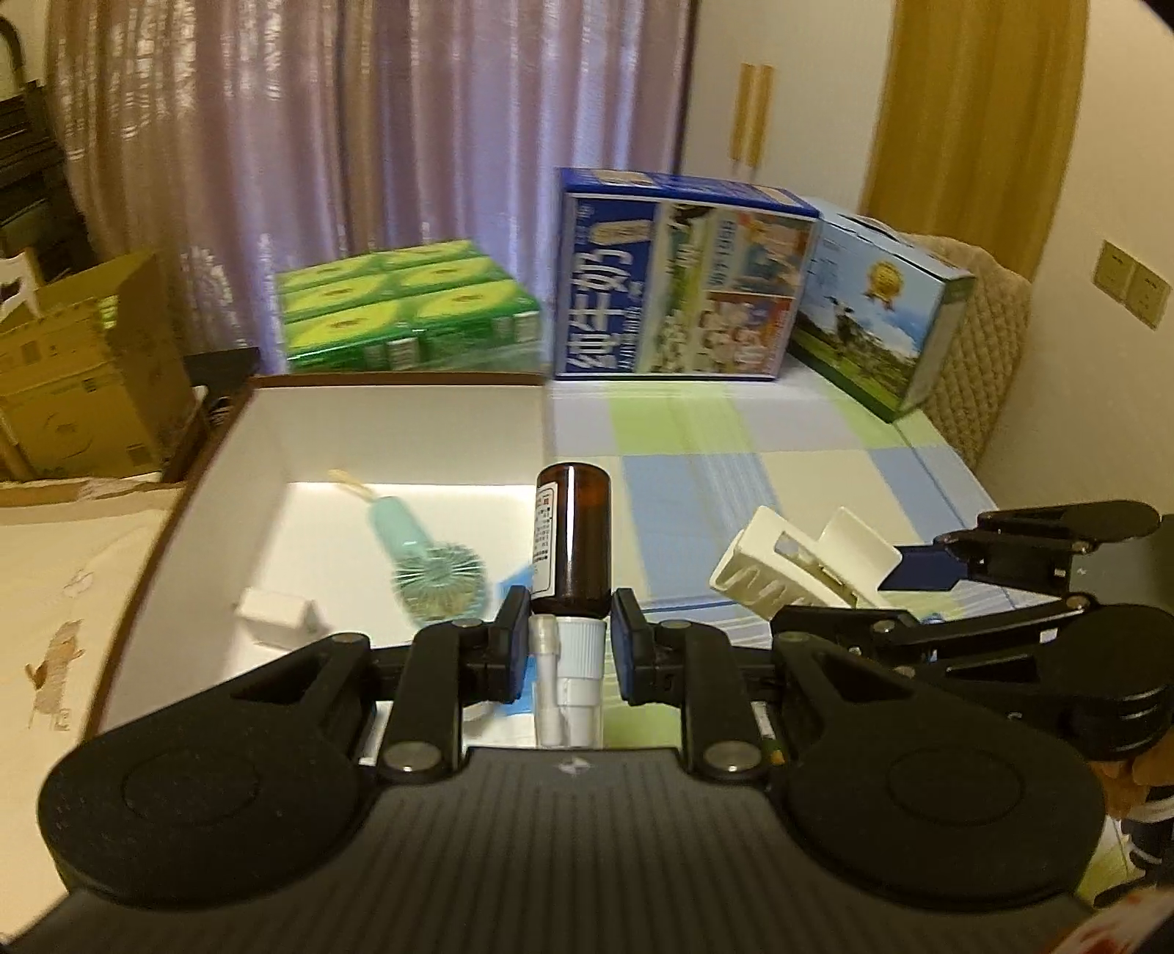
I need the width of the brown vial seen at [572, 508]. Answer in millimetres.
I'd estimate 21 mm.
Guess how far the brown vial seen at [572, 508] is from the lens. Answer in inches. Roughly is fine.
It's about 6 in away.
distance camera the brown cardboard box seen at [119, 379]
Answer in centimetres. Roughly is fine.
I'd estimate 74 cm.
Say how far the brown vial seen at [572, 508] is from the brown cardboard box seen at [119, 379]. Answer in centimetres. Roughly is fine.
I get 104 cm.
